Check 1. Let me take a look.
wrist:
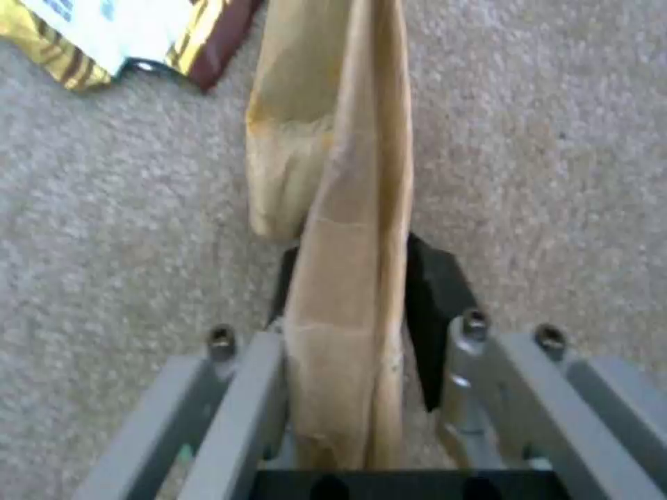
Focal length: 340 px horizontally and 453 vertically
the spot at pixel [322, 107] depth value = 5 inches
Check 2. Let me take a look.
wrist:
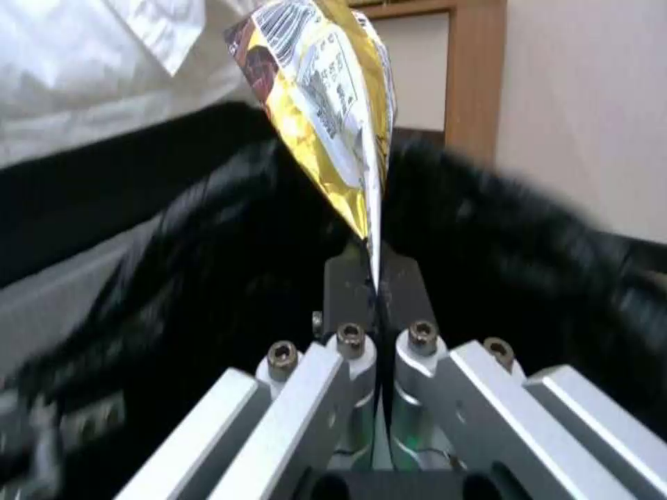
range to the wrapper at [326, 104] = 5 inches
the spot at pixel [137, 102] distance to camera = 22 inches
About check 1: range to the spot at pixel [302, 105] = 5 inches
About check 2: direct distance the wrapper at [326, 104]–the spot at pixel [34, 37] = 22 inches
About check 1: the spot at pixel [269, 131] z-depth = 5 inches
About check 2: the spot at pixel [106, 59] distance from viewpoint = 20 inches
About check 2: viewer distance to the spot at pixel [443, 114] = 24 inches
